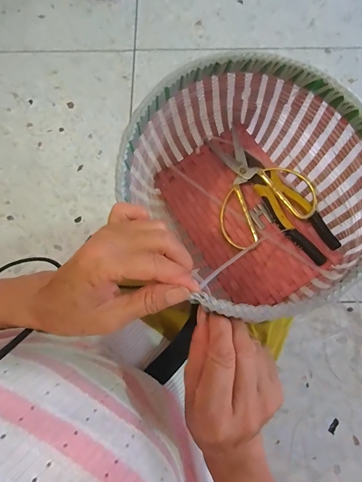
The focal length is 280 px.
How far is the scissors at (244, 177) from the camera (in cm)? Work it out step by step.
Edges: (210, 140), (258, 240)
Real span across the line of sight ≈ 16.0 cm
Span in the image = √((258 - 210)² + (240 - 140)²) = 111 px
Distance = focal length · real span / span in the image = 280 · 16.0 / 111 = 40.4 cm
